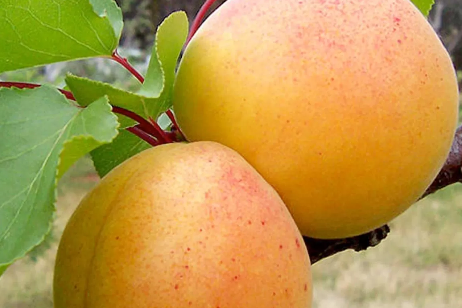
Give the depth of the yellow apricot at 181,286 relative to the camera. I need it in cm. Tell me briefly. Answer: The yellow apricot at 181,286 sits about 17.3 cm away.
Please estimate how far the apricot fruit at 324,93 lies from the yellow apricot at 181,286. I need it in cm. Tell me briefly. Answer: Roughly 4.3 cm in a straight line.
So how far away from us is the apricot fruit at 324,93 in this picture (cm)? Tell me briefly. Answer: Roughly 18.2 cm from the viewpoint.
